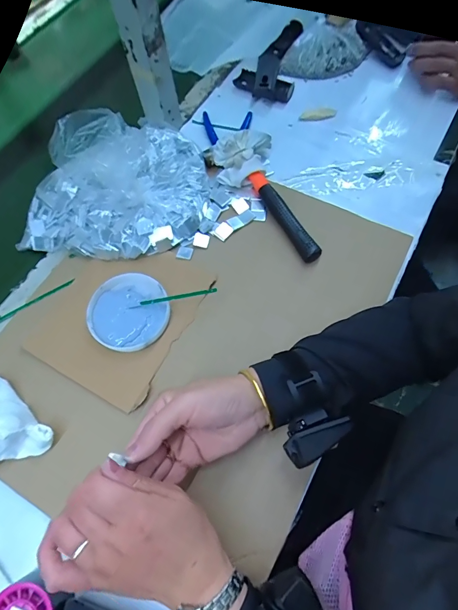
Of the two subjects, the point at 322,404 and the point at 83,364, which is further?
the point at 83,364

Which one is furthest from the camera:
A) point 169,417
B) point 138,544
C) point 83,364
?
point 83,364

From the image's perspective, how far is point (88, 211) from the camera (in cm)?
48.5

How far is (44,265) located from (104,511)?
0.350 meters

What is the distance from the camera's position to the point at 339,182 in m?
0.517

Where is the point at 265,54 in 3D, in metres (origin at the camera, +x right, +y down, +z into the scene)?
(0.065, -0.453, 0.625)

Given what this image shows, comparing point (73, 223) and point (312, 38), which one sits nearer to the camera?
point (73, 223)

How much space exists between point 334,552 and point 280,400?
0.205 m

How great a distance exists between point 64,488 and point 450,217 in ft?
3.054

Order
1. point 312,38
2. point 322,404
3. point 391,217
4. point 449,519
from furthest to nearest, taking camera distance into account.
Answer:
point 312,38 → point 391,217 → point 322,404 → point 449,519

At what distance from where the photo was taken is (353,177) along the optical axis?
1.712 feet

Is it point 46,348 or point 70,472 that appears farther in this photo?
point 46,348

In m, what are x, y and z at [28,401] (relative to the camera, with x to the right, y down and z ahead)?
(-0.235, 0.114, 0.407)

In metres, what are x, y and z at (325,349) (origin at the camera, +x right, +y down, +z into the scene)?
(0.099, 0.046, 0.356)

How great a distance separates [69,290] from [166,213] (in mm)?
166

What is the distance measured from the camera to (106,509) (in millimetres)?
256

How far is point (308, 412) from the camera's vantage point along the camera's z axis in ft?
1.139

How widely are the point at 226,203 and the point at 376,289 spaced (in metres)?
0.368

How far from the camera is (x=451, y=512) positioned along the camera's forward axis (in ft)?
0.700

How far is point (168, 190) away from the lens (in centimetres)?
48.2

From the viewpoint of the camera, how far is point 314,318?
55.4 cm

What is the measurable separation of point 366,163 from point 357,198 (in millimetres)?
74

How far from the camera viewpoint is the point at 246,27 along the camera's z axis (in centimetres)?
64.2
